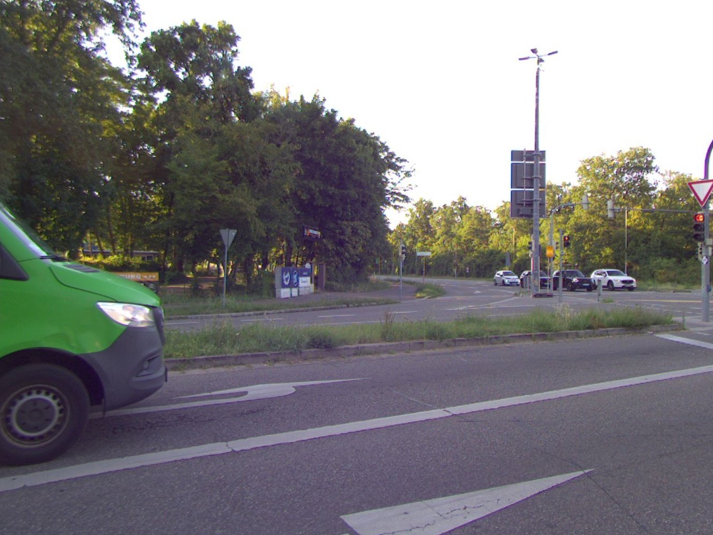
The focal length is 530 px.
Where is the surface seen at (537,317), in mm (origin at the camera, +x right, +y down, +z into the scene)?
(3804, 1010, 11057)

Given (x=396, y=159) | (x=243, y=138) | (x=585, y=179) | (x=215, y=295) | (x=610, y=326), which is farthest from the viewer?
(x=585, y=179)

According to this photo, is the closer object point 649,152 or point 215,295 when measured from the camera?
point 215,295

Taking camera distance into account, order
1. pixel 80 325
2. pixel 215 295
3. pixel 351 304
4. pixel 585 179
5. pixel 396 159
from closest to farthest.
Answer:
pixel 80 325, pixel 351 304, pixel 215 295, pixel 396 159, pixel 585 179

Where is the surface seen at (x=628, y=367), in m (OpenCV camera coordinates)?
(3.90, 1.37, 7.51)

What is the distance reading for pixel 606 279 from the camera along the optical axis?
41.5 metres

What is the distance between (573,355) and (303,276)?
24.1 m

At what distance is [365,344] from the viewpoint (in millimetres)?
8684

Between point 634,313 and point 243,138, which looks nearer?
point 634,313

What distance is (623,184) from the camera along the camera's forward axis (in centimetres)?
7496

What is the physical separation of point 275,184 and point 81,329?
2932cm

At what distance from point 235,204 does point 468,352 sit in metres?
16.7

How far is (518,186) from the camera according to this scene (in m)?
33.0

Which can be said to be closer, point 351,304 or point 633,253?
point 351,304

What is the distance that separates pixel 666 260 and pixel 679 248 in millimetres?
11008

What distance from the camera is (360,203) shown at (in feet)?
134

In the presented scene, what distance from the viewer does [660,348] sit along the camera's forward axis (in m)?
9.19

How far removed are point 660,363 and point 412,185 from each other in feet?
209

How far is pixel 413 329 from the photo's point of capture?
9463 millimetres

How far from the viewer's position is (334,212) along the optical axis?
39108 millimetres

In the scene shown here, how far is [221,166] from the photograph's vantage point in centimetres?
2986

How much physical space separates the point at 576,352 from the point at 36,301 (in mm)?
7553

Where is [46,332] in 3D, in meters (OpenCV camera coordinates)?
(-2.24, 0.45, 3.92)
